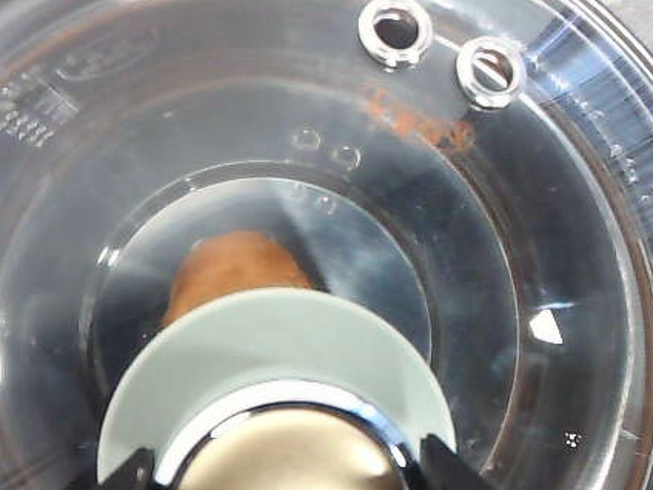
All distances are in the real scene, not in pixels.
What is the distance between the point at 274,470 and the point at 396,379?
0.034m

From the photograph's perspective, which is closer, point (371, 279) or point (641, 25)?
point (371, 279)

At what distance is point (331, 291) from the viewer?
26.5cm

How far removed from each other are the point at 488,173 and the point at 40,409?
0.569 ft

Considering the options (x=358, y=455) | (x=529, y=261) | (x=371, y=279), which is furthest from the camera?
(x=371, y=279)

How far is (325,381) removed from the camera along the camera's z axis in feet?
0.304

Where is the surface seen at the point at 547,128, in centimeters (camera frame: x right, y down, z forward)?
(5.7, -3.0, 18.6)

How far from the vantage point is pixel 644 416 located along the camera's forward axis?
0.639 feet

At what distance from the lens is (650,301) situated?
0.191 metres

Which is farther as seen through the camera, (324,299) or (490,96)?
(490,96)

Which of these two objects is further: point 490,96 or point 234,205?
point 234,205

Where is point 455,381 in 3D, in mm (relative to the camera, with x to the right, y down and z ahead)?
(49, 52, 267)

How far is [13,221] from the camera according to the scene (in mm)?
216

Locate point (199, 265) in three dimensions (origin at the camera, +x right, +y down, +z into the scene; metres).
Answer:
(-0.040, 0.007, 0.218)

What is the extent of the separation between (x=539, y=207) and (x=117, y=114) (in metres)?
0.133

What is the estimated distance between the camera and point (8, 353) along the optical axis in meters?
0.231

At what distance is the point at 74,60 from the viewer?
18.3 cm

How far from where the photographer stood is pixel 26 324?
0.772 feet

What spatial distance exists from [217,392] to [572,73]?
125mm

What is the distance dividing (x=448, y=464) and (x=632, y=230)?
12.5 cm

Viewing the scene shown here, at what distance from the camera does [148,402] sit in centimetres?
11.4

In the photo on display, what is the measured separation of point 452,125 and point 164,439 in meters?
0.140

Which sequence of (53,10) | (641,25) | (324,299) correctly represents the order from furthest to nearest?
(641,25) → (53,10) → (324,299)
